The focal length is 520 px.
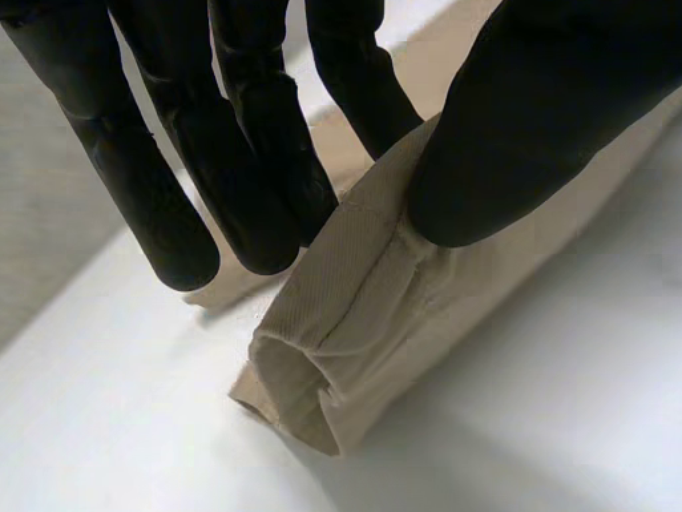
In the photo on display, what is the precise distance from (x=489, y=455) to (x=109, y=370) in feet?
1.204

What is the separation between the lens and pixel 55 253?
2.291ft

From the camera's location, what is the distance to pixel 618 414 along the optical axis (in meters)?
0.218

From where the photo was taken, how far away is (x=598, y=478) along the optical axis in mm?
205

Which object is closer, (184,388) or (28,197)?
(184,388)

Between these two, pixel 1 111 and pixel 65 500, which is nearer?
pixel 65 500

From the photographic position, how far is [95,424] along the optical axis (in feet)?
1.372

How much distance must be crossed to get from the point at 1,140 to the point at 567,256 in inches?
26.19

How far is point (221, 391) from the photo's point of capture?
36.2 cm

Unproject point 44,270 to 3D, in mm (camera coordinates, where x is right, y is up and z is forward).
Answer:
(-405, -20, 695)

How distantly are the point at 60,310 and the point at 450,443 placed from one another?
0.591 meters

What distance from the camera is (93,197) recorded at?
28.14 inches

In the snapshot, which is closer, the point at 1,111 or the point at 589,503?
the point at 589,503

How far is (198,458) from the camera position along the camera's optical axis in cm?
32.6

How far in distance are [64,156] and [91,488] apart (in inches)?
18.75

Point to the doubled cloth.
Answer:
(348, 342)

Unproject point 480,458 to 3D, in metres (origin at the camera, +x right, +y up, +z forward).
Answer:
(0.063, -0.092, 0.234)

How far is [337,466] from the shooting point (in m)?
0.269
